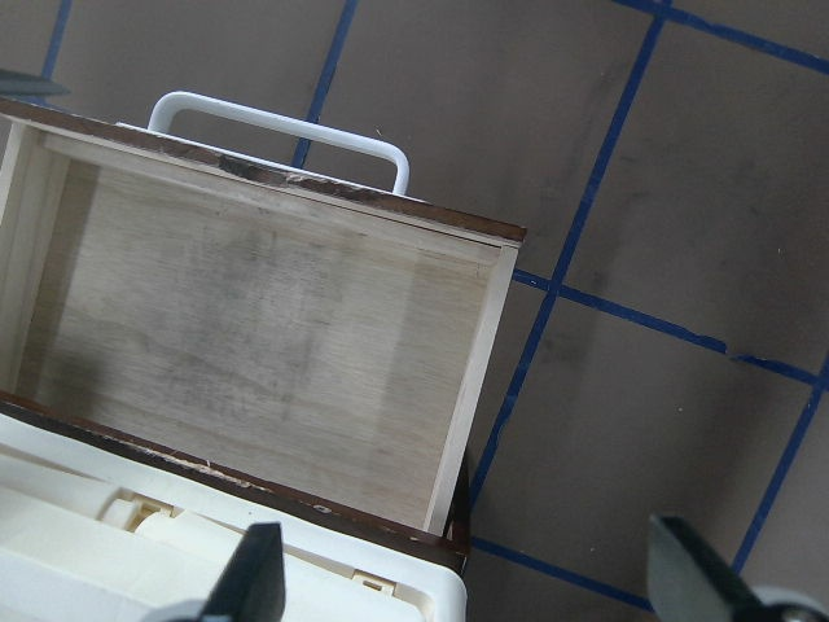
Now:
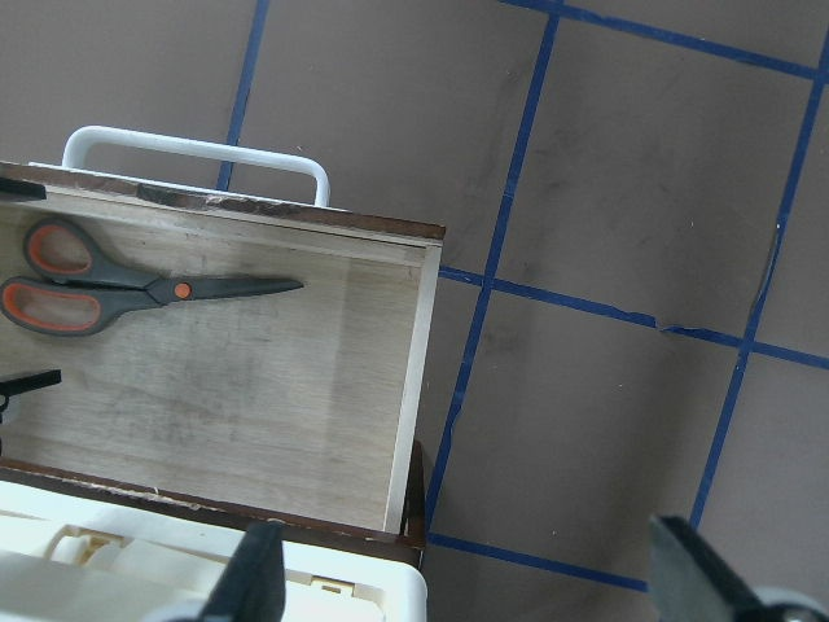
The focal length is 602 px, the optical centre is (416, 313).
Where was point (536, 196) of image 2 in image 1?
[616, 204]
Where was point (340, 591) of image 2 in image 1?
[380, 589]
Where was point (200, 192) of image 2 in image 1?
[281, 169]
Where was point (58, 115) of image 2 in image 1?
[144, 77]
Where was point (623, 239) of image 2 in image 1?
[702, 257]
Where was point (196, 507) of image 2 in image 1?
[245, 484]
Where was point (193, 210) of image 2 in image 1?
[272, 186]
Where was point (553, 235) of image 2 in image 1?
[628, 246]
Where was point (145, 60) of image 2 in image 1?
[234, 28]
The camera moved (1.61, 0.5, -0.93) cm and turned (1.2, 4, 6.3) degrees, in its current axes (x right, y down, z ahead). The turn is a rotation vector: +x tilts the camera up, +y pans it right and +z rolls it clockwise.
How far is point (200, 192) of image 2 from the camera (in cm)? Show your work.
In image 1: (281, 169)
Lens distortion: small
Corrected for the turn = (281, 169) rotated by (-1.2, -4, -6.3) degrees = (222, 198)
Parallax in x = 222 − 200 = 22 px
Pixels from centre = 222 − 416 = -194 px
Depth = (focal length × move right − pixels from centre × move ahead) ÷ parallax = (602 × 1.61 − (-194) × (-0.93)) ÷ 22 = (969.22 − 180.42) ÷ 22 = 788.8 ÷ 22 = 35.9 cm
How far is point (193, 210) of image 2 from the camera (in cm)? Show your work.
In image 1: (272, 186)
Lens distortion: small
Corrected for the turn = (272, 186) rotated by (-1.2, -4, -6.3) degrees = (215, 216)
Parallax in x = 215 − 193 = 22 px
Pixels from centre = 215 − 416 = -201 px
Depth = (focal length × move right − pixels from centre × move ahead) ÷ parallax = (602 × 1.61 − (-201) × (-0.93)) ÷ 22 = (969.22 − 186.93) ÷ 22 = 782.29 ÷ 22 = 35.6 cm
